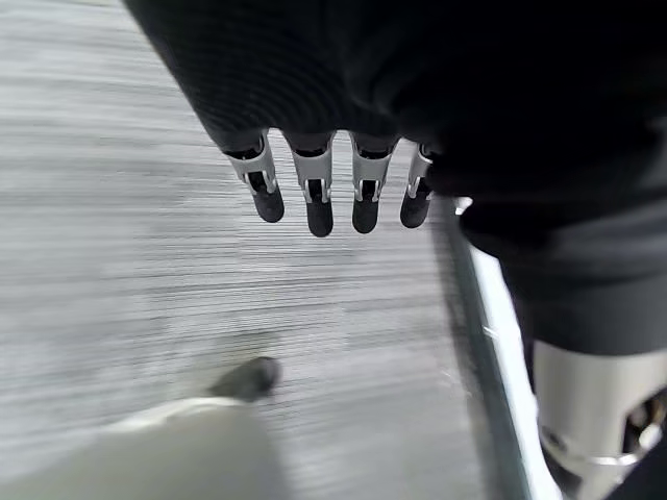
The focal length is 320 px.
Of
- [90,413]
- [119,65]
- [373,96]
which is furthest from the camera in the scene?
[119,65]

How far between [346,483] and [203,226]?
0.464 metres

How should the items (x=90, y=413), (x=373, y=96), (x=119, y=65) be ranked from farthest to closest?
(x=119, y=65), (x=90, y=413), (x=373, y=96)

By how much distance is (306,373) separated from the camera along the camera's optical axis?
1.723 feet

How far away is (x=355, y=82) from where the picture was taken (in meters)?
0.063

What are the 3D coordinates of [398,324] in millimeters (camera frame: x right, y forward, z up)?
(102, 576, -99)

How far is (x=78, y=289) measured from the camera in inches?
19.05

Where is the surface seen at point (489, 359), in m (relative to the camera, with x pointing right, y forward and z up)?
(0.267, 0.588, -0.164)

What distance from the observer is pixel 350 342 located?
0.552m

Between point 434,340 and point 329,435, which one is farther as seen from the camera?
point 434,340

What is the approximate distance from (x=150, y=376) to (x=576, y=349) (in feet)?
1.785

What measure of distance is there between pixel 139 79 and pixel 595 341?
0.741 meters

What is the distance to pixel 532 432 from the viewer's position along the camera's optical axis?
1.680 ft

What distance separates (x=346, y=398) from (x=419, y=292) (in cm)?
22.6

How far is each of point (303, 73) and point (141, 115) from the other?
2.109 ft

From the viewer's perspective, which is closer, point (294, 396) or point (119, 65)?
point (294, 396)

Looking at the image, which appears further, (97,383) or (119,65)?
(119,65)

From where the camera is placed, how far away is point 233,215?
1.837 feet

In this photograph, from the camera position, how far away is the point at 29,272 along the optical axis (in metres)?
0.474

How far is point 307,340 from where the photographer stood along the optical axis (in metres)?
0.538

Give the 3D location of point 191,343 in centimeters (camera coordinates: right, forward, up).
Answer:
(-22.9, 50.0, -11.4)

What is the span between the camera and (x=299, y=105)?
0.074 meters

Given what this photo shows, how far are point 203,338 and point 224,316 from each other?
4.4cm
